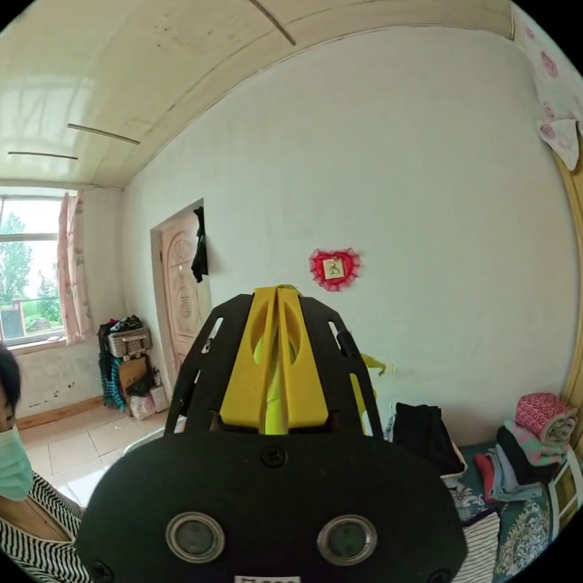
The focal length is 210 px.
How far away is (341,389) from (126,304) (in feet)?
15.632

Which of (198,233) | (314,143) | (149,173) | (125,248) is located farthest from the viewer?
(125,248)

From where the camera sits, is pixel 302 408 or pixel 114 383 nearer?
pixel 302 408

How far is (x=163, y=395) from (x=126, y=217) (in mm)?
3455

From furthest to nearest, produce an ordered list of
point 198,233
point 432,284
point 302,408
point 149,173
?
point 149,173 → point 198,233 → point 432,284 → point 302,408

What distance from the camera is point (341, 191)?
1.520 meters

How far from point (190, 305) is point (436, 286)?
271.8cm

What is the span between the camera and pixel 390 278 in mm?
1426

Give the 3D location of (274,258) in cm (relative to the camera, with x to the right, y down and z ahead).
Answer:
(-15.1, -29.3, 184.2)

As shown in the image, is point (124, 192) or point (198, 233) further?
point (124, 192)

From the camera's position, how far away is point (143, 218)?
114.18 inches

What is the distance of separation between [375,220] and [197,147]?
2.399m

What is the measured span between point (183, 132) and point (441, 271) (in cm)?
360.4

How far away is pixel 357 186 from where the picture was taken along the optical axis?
4.784ft

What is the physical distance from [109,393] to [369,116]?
542.0cm

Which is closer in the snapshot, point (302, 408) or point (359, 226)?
point (302, 408)

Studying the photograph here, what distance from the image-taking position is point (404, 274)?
138.2cm

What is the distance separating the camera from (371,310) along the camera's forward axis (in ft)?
4.940

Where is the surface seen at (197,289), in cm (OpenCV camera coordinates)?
(-119.6, -3.3, 251.3)

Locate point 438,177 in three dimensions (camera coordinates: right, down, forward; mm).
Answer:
(1066, -802, 1176)

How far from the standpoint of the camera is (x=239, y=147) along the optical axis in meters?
1.908

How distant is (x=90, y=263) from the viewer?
280.7 cm

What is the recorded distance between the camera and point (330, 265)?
162.6 cm
